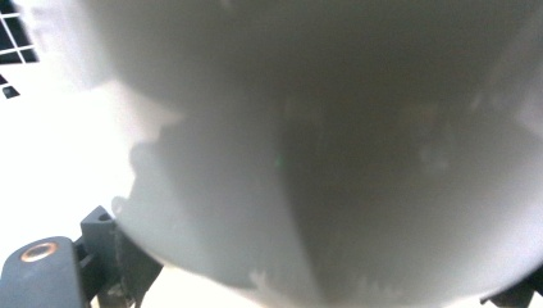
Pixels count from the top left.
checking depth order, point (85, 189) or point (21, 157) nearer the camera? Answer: point (85, 189)
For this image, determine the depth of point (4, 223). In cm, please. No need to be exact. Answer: 22 centimeters
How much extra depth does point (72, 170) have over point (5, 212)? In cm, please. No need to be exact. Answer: 5 centimeters
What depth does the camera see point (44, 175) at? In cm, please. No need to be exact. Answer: 27 centimeters
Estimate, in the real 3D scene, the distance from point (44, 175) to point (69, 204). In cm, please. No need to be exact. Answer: 6 centimeters
